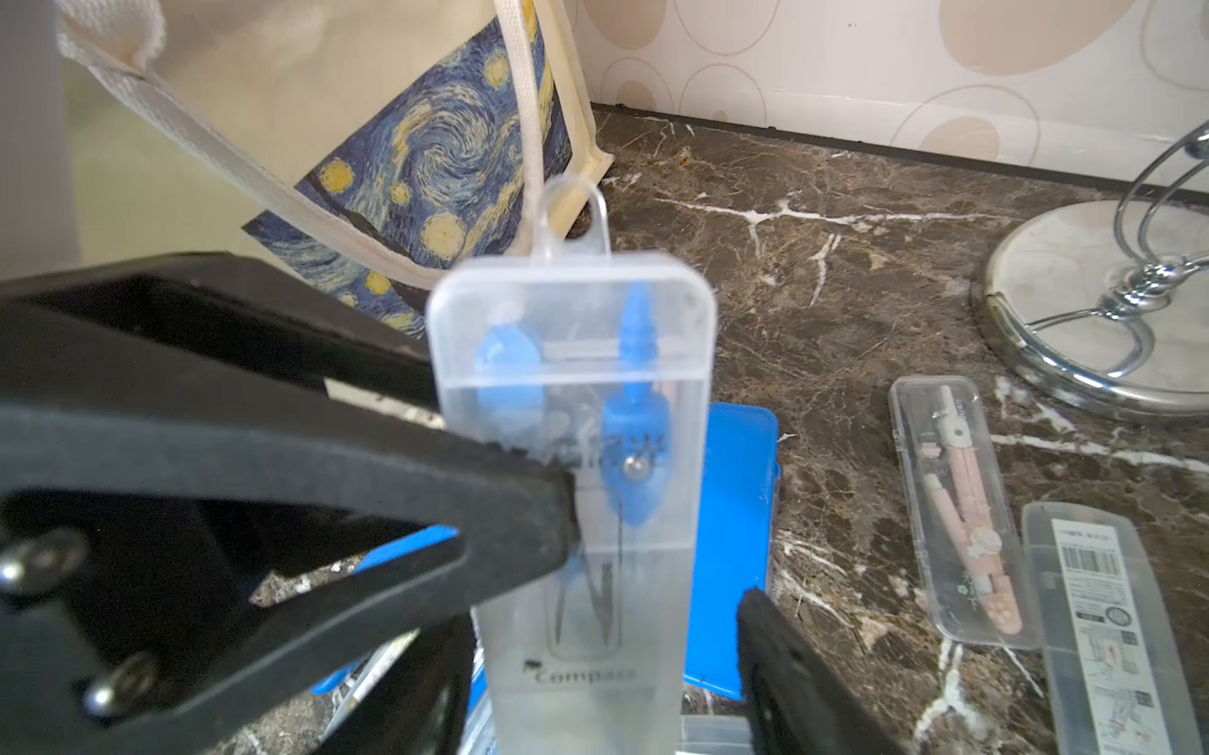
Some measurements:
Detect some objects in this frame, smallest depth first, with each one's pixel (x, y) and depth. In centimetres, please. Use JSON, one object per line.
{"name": "clear plastic case", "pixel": [977, 587], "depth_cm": 21.6}
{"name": "canvas tote bag", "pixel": [374, 148], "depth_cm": 22.7}
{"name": "blue plastic case", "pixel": [742, 471], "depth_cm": 27.0}

